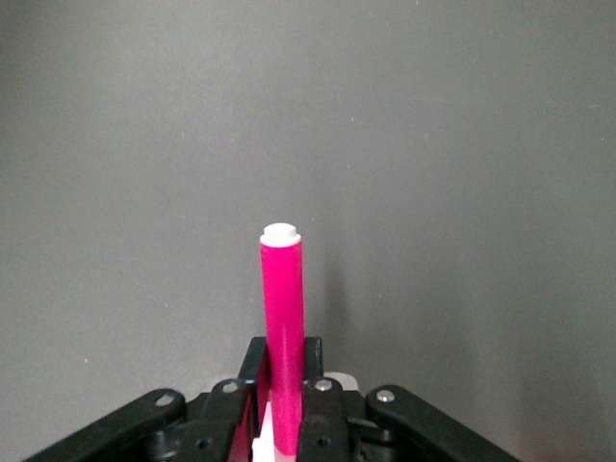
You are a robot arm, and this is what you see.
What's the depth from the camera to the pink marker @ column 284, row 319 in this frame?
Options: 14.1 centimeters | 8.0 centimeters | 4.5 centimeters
14.1 centimeters
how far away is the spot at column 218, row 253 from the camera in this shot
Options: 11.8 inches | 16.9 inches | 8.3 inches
11.8 inches
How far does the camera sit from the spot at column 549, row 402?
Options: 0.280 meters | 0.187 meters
0.280 meters
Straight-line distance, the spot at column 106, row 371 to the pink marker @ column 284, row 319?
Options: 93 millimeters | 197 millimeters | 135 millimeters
197 millimeters
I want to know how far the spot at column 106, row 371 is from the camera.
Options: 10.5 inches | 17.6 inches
10.5 inches
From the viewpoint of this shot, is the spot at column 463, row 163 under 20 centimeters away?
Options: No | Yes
No
